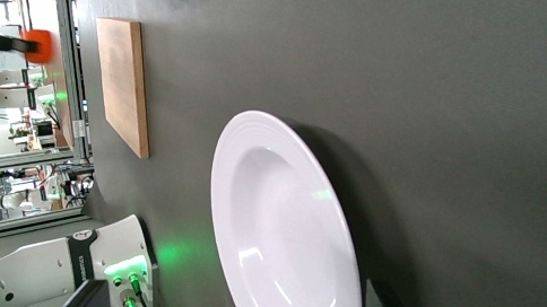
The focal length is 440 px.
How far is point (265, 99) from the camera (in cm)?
38.6
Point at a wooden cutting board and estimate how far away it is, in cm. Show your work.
Pixel: (118, 36)
Edge pixels: (118, 19), (128, 145)
Apparent size = √((128 − 118)² + (145 − 19)²) = 126 px
Physical size ≈ 23.7 cm
Depth = focal length × physical size ÷ apparent size = 440 × 23.7 ÷ 126 = 82.8 cm
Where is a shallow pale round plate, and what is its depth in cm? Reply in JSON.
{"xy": [281, 229], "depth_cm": 37.4}
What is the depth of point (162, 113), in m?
0.666
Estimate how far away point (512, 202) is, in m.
0.198
